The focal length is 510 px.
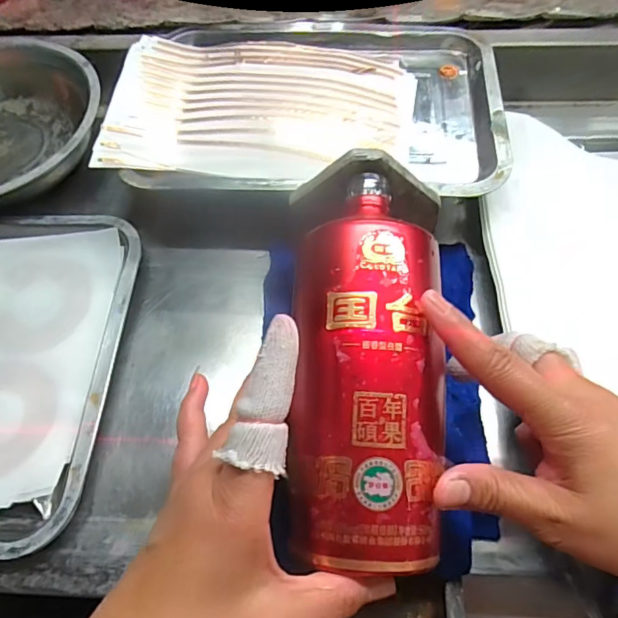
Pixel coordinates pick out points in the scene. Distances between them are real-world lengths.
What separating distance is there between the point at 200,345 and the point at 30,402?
12.5 centimetres

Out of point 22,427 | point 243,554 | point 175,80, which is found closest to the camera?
point 243,554

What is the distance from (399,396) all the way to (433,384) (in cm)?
3.1

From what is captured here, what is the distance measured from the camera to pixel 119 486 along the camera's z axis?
0.338 meters

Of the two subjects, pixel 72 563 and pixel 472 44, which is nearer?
pixel 72 563

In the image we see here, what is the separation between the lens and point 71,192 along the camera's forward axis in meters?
0.460

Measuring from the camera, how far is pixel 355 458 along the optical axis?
0.756 ft

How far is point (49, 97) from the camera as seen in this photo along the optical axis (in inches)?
19.72

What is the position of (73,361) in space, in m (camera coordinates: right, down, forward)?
(-0.172, 0.038, 0.372)

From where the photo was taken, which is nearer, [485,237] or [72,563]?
[72,563]

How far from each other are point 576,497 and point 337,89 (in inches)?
14.41

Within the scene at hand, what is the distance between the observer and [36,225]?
0.434m

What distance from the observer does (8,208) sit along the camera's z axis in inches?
17.27

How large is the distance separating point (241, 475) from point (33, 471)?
201 mm

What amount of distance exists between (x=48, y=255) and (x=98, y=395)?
149 mm

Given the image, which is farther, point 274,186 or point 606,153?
point 606,153

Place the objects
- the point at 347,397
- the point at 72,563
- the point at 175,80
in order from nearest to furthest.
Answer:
the point at 347,397 < the point at 72,563 < the point at 175,80

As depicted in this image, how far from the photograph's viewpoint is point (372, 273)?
0.251m

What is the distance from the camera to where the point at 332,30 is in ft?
1.582

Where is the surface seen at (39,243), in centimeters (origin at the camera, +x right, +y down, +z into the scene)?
(-22.9, -5.5, 43.2)

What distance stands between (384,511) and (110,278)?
0.291 metres

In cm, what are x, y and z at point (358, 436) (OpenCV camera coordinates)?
(2.3, 5.8, 23.2)

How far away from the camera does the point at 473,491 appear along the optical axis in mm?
231
